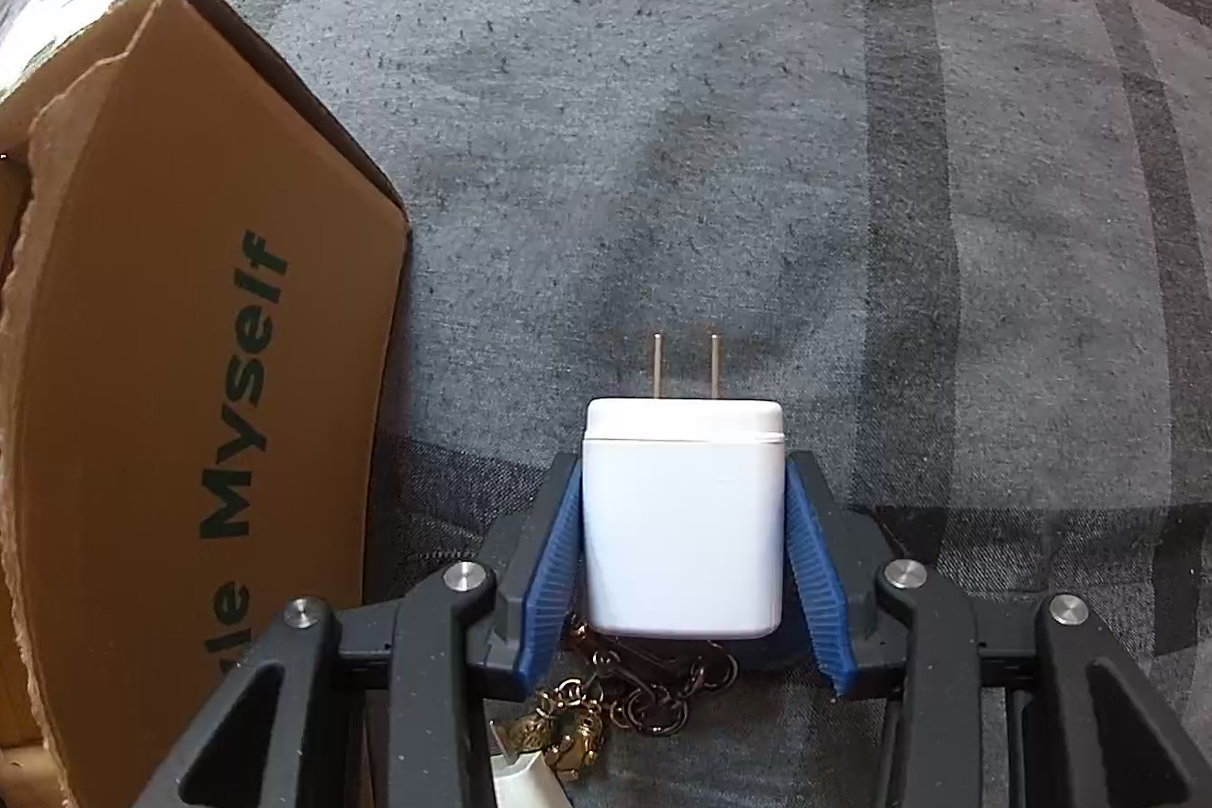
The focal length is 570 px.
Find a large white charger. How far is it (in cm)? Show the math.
Location: (683, 478)
Endpoints: (583, 517), (782, 519)
Apparent size = sqrt((782 - 583)^2 + (519 - 517)^2) = 199 px
True size: about 3.9 cm
Distance = focal length * true size / apparent size = 570 * 3.9 / 199 = 11.2 cm
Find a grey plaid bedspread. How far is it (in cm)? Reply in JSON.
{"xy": [825, 27], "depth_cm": 17.2}
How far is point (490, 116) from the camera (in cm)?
16.9
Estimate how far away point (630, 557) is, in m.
0.104
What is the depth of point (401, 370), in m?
0.151
